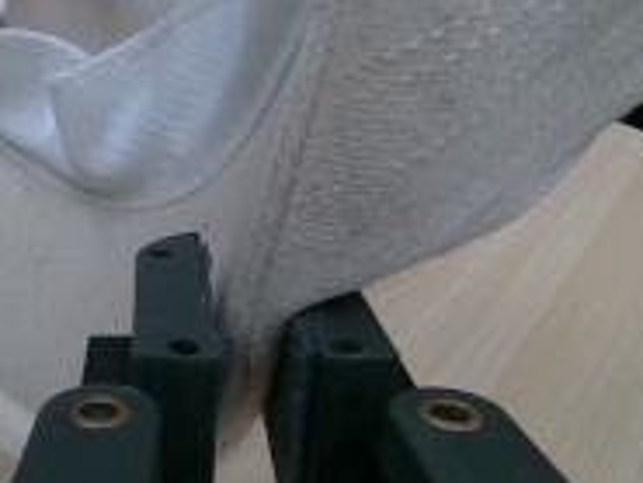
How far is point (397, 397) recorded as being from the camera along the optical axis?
0.265 ft

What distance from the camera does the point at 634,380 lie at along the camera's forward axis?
0.31 meters

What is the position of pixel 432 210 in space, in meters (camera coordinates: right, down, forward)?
(0.012, -0.003, 0.091)

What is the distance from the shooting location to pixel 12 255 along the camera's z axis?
158 millimetres

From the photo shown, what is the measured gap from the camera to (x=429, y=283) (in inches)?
12.98

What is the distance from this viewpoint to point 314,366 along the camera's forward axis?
0.280 feet

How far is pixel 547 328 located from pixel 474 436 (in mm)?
257

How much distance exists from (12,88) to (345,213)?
0.349 feet

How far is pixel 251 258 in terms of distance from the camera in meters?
0.09

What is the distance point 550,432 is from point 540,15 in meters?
0.23

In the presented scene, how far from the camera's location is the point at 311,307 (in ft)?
0.31

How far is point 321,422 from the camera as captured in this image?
8.5cm

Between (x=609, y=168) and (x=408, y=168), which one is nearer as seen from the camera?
(x=408, y=168)

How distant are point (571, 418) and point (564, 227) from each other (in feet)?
0.37

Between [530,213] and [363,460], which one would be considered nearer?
[363,460]

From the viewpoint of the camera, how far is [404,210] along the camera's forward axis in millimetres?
90

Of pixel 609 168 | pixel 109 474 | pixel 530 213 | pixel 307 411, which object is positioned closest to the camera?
pixel 109 474

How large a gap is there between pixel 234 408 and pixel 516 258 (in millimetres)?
269

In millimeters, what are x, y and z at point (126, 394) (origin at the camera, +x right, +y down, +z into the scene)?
(-20, 16, 74)

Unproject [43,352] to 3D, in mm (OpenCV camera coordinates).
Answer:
(-58, 23, 151)

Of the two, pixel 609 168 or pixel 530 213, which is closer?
pixel 530 213

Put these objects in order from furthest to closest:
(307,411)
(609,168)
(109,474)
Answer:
(609,168) → (307,411) → (109,474)
